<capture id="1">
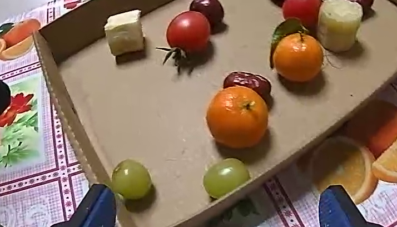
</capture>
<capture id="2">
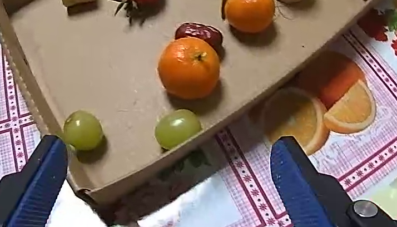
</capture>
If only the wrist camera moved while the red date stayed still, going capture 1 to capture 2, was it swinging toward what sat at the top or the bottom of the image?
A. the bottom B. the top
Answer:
A. the bottom
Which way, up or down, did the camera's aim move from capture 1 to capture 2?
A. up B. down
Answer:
B. down
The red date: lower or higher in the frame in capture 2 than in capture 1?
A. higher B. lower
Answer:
A. higher
